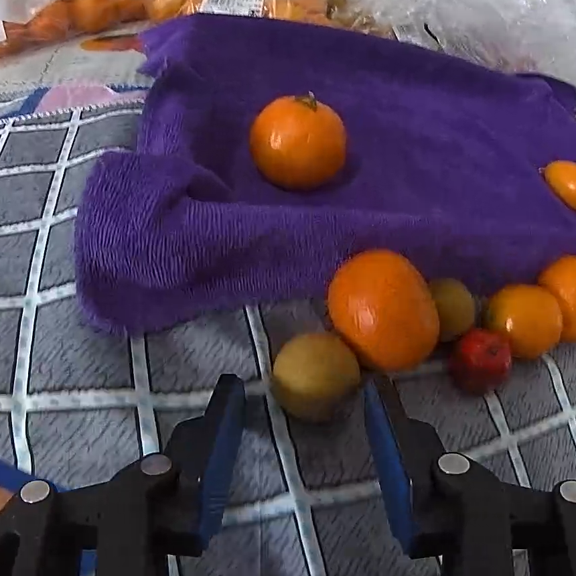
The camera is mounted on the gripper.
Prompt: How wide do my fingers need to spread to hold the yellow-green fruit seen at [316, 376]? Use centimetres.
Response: about 2.6 cm

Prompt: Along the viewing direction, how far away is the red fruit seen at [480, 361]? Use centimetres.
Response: about 13.5 cm

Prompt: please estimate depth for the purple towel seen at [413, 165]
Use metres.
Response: about 0.220 m

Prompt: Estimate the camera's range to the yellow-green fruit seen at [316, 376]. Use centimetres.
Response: about 11.5 cm

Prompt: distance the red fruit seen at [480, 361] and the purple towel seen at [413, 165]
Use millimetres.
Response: about 127 mm

